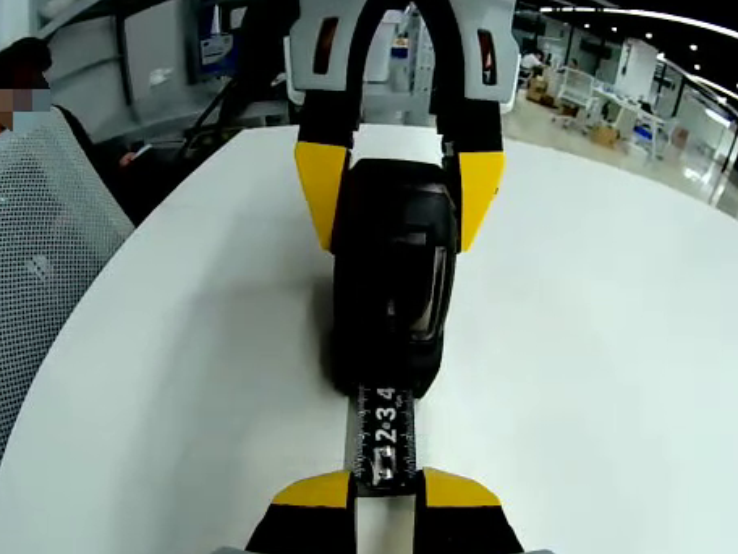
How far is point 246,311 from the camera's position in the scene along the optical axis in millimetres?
190

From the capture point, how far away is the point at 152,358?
6.34 inches

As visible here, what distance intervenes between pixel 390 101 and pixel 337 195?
918 mm

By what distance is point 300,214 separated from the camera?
0.273 m

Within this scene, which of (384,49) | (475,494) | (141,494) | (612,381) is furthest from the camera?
(384,49)

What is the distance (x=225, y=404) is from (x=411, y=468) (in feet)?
0.296

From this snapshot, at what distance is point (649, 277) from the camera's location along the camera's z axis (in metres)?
0.226

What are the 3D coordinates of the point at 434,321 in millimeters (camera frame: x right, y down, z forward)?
(25, 17, 129)

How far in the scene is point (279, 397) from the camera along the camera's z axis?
0.149 metres

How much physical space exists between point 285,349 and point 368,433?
6.7 centimetres

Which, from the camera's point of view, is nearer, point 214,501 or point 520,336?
point 214,501

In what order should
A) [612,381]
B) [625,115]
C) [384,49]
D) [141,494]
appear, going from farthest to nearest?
1. [625,115]
2. [384,49]
3. [612,381]
4. [141,494]

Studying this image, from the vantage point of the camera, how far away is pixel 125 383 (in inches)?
5.77

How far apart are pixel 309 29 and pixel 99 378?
206mm

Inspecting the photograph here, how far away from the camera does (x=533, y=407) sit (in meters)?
0.144

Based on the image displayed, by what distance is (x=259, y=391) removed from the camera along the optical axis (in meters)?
0.151

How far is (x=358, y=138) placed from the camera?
432mm

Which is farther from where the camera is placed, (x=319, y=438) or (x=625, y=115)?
(x=625, y=115)

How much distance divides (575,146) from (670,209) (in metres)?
3.191

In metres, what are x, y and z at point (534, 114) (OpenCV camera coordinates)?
(2.037, -2.098, 3.606)

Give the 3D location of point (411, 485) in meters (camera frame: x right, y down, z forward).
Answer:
(0.015, 0.077, 0.110)

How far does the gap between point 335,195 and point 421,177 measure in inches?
1.45
